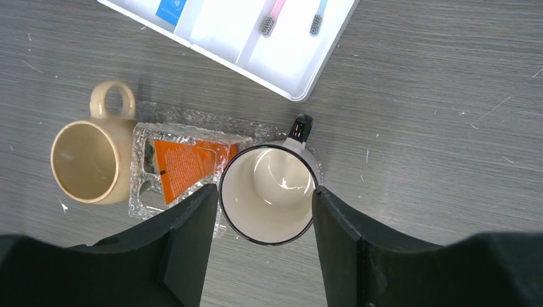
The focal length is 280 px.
> How much lateral travel brings the tool tip in line with the beige mug near (91,150)? I need it in cm.
In the left-right direction, the beige mug near (91,150) is displaced from the claw by 20.6 centimeters to the left.
> Is it a move to the right to line the TCP up with the blue toothbrush near (317,19)?
yes
> Which of the pink toothbrush near (268,23) and the white mug near (270,176) is closer to the fingertips?
Of the two candidates, the white mug near (270,176) and the pink toothbrush near (268,23), the one nearest the TCP is the white mug.
> Which direction and how far sideways to align the fingertips with the white compartmented tray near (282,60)? I need it in cm.
For the fingers to line up with the white compartmented tray, the hand should shift 2.0 centimeters to the right.
